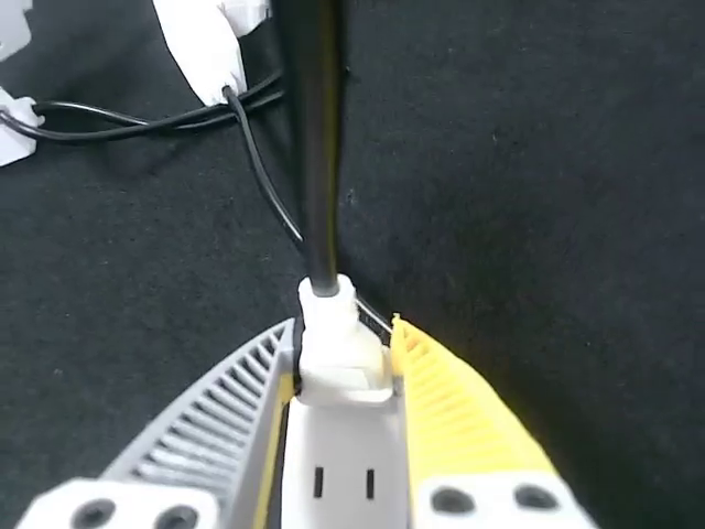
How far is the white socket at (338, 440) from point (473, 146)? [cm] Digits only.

12.0

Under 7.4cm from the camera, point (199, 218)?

no

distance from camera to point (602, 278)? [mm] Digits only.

158

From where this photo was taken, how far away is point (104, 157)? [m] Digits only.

0.205

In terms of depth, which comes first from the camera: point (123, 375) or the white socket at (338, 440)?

white socket at (338, 440)

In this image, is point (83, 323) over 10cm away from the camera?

yes

